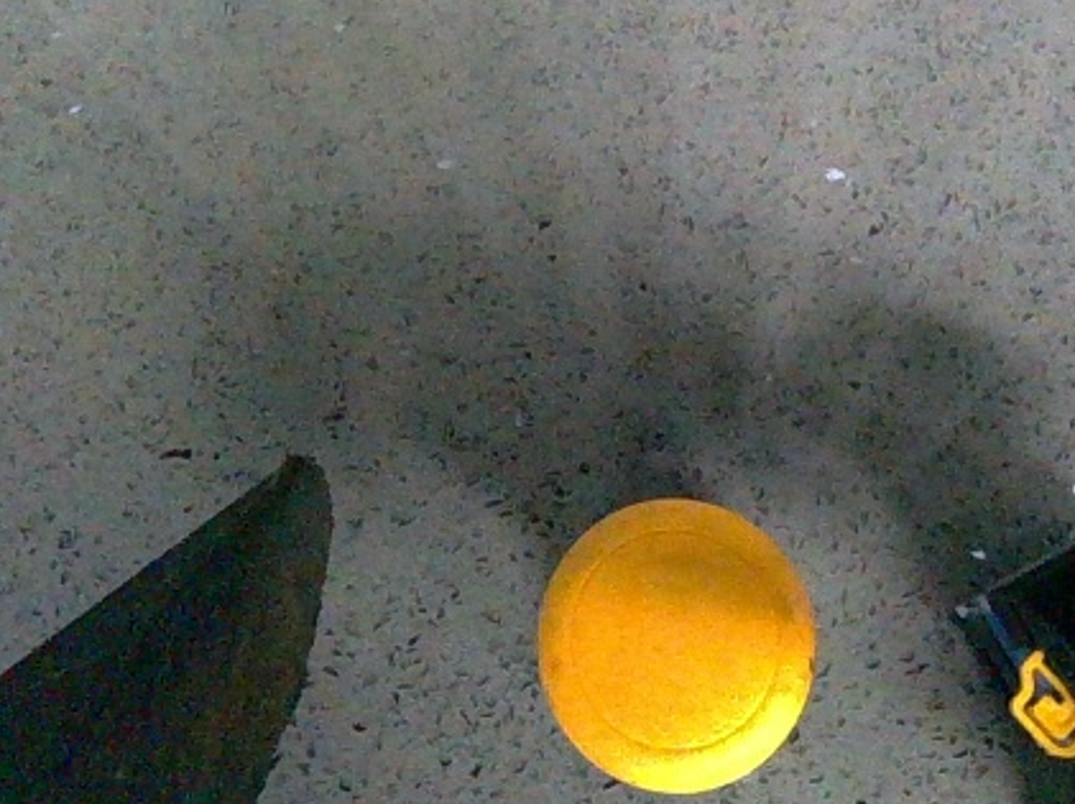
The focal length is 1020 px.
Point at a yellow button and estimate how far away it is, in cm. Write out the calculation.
Location: (675, 611)
Edges: (676, 501), (676, 792)
Size in pixels = 792 − 501 = 291 px
Physical size ≈ 3.7 cm
Depth = focal length × physical size ÷ size in pixels = 1020 × 3.7 ÷ 291 = 13.0 cm
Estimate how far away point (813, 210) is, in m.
0.250
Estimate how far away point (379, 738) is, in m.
0.202
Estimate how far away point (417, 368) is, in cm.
23.7
